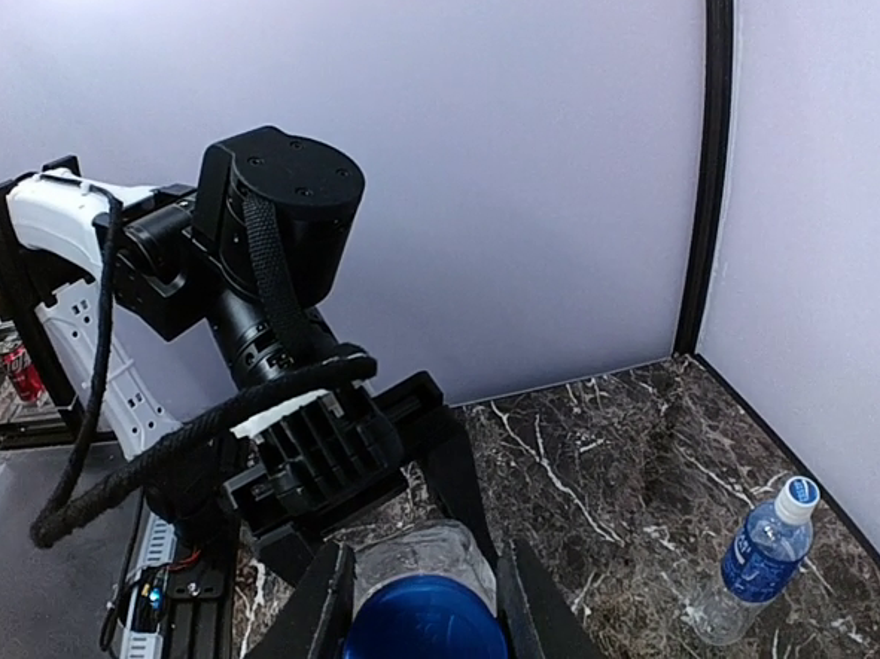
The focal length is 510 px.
Sideways distance, fingertips to the blue label @ x=755, y=576? -> right 25.7 centimetres
How far am I from the blue cap @ x=425, y=615, measured at the fingertips? -> approximately 1.4 centimetres
The blue label @ x=755, y=576: still ahead of the fingertips after they advance 5 centimetres in the direction they face? (yes/no) -> yes
